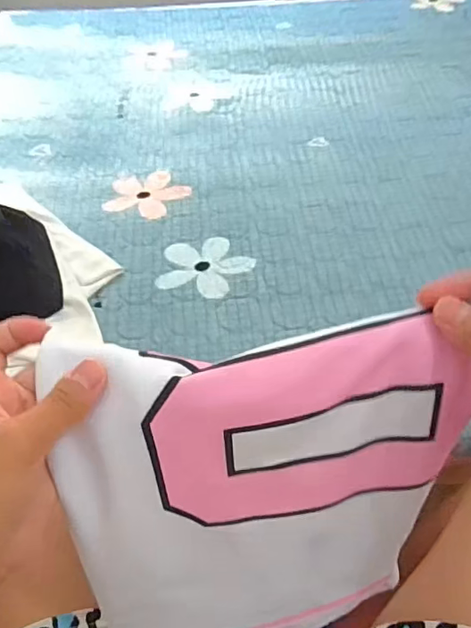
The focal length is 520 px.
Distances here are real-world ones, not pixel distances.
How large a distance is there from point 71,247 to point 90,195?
209mm

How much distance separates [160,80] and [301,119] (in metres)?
0.362

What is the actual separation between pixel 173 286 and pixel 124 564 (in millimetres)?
574

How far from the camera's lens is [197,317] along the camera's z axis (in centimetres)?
79.3

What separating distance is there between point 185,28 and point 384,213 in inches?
35.21

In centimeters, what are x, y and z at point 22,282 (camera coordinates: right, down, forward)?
(-32.1, -3.5, 80.8)

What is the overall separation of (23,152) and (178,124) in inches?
12.74

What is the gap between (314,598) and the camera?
0.360 meters

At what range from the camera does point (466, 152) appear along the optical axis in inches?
45.11

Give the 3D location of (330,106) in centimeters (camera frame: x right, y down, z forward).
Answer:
(19.9, -41.4, 127.6)

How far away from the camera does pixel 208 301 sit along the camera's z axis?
32.29 inches

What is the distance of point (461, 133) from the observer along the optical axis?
1.198 meters

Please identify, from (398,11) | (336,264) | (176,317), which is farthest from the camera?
(398,11)

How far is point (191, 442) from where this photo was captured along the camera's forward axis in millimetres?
283

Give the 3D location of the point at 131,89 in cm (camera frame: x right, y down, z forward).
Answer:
(-24.1, -47.5, 133.9)

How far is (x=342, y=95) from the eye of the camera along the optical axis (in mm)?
1317

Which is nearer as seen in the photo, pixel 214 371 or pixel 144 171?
pixel 214 371

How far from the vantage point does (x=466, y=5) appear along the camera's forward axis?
162.8 centimetres

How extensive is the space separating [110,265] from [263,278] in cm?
24.5

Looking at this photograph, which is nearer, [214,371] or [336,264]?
[214,371]

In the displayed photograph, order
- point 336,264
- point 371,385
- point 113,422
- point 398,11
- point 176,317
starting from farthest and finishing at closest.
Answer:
1. point 398,11
2. point 336,264
3. point 176,317
4. point 371,385
5. point 113,422

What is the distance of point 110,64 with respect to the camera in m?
1.425

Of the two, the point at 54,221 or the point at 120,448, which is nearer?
the point at 120,448
